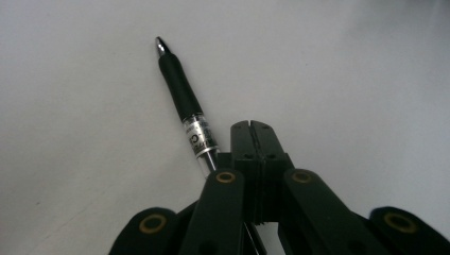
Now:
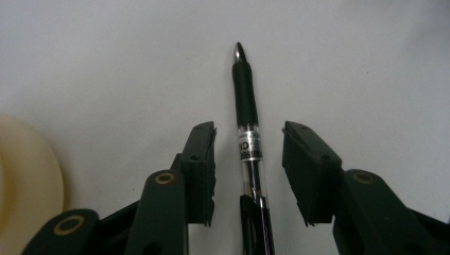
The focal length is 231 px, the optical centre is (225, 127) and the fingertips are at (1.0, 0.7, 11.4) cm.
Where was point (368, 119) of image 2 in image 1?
[308, 112]
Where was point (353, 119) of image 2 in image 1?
[293, 112]
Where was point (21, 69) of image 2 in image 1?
out of view
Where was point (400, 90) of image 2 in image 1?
[339, 82]
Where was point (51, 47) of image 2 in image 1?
out of view
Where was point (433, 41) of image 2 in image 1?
[368, 35]
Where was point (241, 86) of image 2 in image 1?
[173, 78]
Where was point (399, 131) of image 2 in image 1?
[339, 123]
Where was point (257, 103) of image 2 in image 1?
[196, 94]
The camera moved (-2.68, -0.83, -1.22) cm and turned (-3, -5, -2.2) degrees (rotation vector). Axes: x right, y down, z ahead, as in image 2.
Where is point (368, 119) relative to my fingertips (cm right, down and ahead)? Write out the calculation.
Same point in image 1: (308, 112)
Lens distortion: small
Corrected for the turn = (308, 112) rotated by (3, 5, 2.2) degrees = (333, 103)
Shift in x = 333 - 368 = -35 px
Pixels from centre = 333 - 225 = 108 px
Depth = (focal length * move right - pixels from centre * move ahead) / shift = (231 * (-2.68) - 108 * (-1.22)) / (-35) = (-619.08 - (-131.76)) / (-35) = -487.32 / (-35) = 13.9 cm
Right of the camera = (x - centre x) * depth / focal length = (368 - 225) * 13.9 / 231 = 8.6 cm
Down from the camera = (y - centre y) * depth / focal length = (119 - 127) * 13.9 / 231 = -0.5 cm
From the fingertips = (right, down, depth) - fingertips = (8.6, -0.5, 13.9) - (1.0, 0.7, 11.4) = (7.6, -1.2, 2.5) cm
If I closed now, would that point be between the fingertips? no
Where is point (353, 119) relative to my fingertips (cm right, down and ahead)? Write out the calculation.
Same point in image 1: (293, 112)
Lens distortion: small
Corrected for the turn = (293, 112) rotated by (3, 5, 2.2) degrees = (317, 102)
Shift in x = 317 - 353 = -36 px
Pixels from centre = 317 - 225 = 92 px
Depth = (focal length * move right - pixels from centre * move ahead) / shift = (231 * (-2.68) - 92 * (-1.22)) / (-36) = (-619.08 - (-112.24)) / (-36) = -506.84 / (-36) = 14.1 cm
Right of the camera = (x - centre x) * depth / focal length = (353 - 225) * 14.1 / 231 = 7.8 cm
Down from the camera = (y - centre y) * depth / focal length = (119 - 127) * 14.1 / 231 = -0.5 cm
From the fingertips = (right, down, depth) - fingertips = (7.8, -0.5, 14.1) - (1.0, 0.7, 11.4) = (6.8, -1.2, 2.7) cm
If I closed now, would that point be between the fingertips? no
